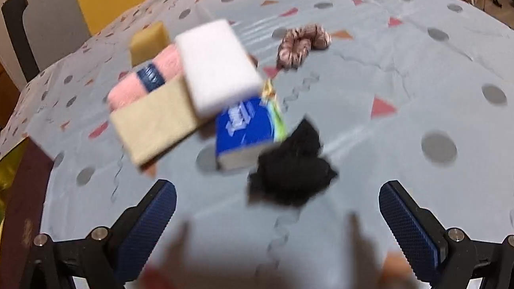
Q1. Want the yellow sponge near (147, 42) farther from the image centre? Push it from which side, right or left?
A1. right

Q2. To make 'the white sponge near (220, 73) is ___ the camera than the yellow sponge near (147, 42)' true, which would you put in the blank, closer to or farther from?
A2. closer to

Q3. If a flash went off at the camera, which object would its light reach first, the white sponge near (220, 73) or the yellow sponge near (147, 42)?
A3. the white sponge

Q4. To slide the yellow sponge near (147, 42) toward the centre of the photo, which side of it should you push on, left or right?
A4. left

